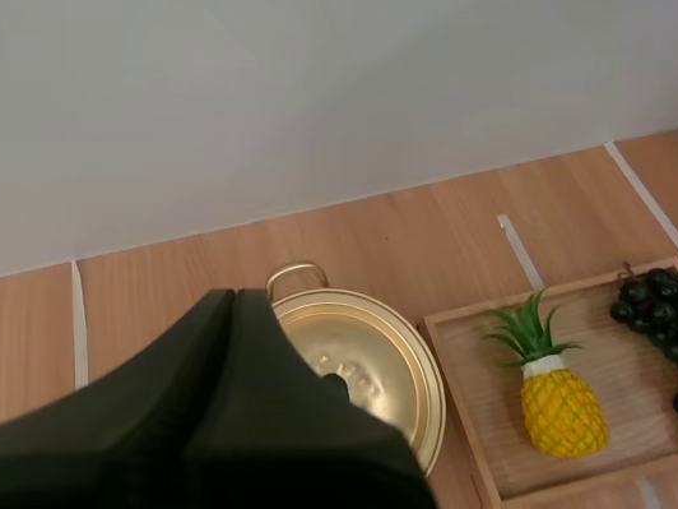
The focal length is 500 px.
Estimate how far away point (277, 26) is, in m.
0.32
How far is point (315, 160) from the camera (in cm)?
46.4
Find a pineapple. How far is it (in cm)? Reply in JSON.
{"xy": [563, 419], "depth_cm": 37.0}
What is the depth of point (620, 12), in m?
0.39
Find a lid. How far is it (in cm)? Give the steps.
Location: (346, 333)
Opposite edges: (301, 292), (444, 422)
Size in pixels = sqrt((444 - 301)^2 + (422 - 292)^2) = 193 px
Actual size ≈ 14.6 cm
Distance from the camera = focal length * actual size / size in pixels = 500 * 14.6 / 193 = 37.8 cm
